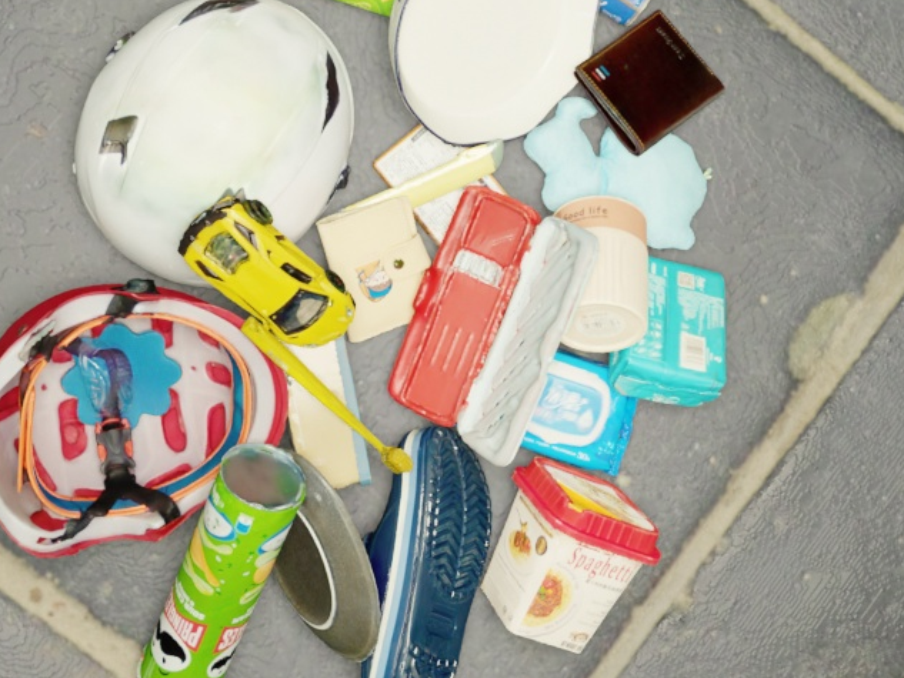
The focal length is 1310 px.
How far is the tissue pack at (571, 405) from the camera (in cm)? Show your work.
Edges: (600, 363), (567, 464)
Physical size ≈ 9.2 cm
Apparent size = √((600 − 567)² + (464 − 363)²) = 106 px
Depth = focal length × physical size ÷ apparent size = 1310 × 9.2 ÷ 106 = 113.7 cm
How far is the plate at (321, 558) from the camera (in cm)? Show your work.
Edges: (295, 458), (379, 620)
Physical size ≈ 14.6 cm
Apparent size = √((379 − 295)² + (620 − 458)²) = 182 px
Depth = focal length × physical size ÷ apparent size = 1310 × 14.6 ÷ 182 = 105.1 cm
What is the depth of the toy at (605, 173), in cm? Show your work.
Edges: (524, 138), (702, 204)
Physical size ≈ 16.7 cm
Apparent size = √((702 − 524)² + (204 − 138)²) = 190 px
Depth = focal length × physical size ÷ apparent size = 1310 × 16.7 ÷ 190 = 115.1 cm
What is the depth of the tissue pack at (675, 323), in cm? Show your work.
Edges: (666, 260), (666, 404)
Physical size ≈ 12.5 cm
Apparent size = 404 − 260 = 144 px
Depth = focal length × physical size ÷ apparent size = 1310 × 12.5 ÷ 144 = 113.7 cm
